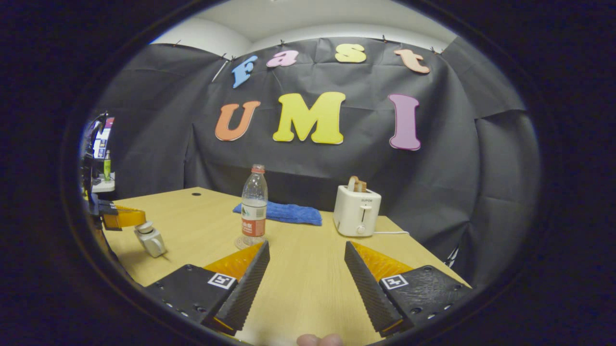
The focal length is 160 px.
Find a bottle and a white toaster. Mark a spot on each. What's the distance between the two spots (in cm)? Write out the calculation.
Bottle: pixel (253, 206), depth ≈ 32.6 cm
White toaster: pixel (356, 211), depth ≈ 47.6 cm
Difference in the image plane ≈ 27.5 cm
Depth difference = 47.6 - 32.6 = 15.0 cm
Total distance = √(difference in the image plane² + depth difference²) = √(27.5² + 15.0²) = 31.3 cm
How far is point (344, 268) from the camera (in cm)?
30.4
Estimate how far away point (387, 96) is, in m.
0.600
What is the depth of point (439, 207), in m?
0.580
